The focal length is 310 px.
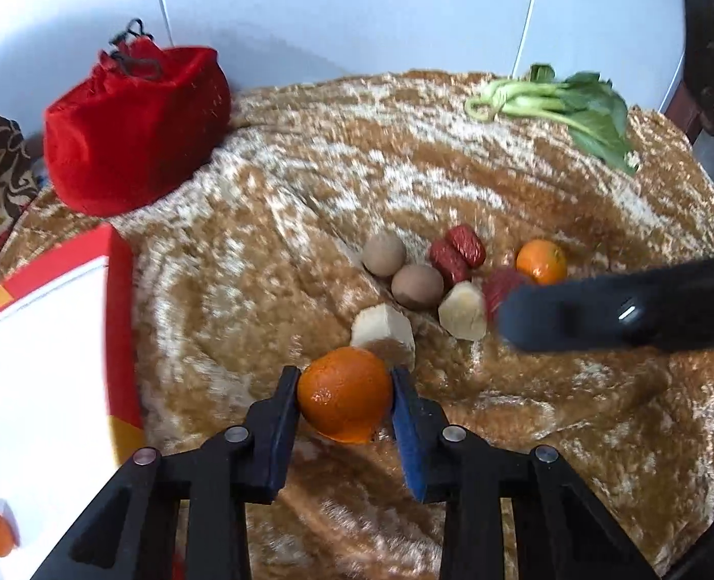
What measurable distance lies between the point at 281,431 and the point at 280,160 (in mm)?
178

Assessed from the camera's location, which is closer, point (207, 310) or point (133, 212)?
point (207, 310)

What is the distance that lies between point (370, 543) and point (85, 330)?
0.186 m

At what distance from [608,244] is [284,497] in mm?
264

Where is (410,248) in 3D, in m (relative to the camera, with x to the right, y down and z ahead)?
(0.031, -0.024, 0.177)

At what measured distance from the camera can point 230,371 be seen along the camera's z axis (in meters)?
0.134

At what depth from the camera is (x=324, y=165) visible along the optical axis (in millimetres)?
200

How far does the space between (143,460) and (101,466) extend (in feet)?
0.274

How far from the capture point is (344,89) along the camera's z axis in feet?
0.867

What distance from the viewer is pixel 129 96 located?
132 millimetres

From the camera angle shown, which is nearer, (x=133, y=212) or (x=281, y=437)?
(x=281, y=437)

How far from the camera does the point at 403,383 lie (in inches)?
4.17

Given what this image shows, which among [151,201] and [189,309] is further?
[151,201]

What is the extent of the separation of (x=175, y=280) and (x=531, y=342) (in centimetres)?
16.6

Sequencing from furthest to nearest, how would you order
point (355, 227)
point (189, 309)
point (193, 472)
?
point (355, 227), point (189, 309), point (193, 472)

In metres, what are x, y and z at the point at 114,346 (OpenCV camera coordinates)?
(-0.112, 0.026, 0.112)

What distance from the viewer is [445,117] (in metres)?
0.246

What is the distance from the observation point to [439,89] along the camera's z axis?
0.278 metres

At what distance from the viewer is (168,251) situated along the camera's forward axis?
0.161m

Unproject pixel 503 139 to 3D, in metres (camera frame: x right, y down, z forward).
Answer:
(0.132, -0.133, 0.235)

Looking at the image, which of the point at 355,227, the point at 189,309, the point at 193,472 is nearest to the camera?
the point at 193,472

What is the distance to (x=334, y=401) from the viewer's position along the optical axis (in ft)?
0.320

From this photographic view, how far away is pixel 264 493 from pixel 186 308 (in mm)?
112
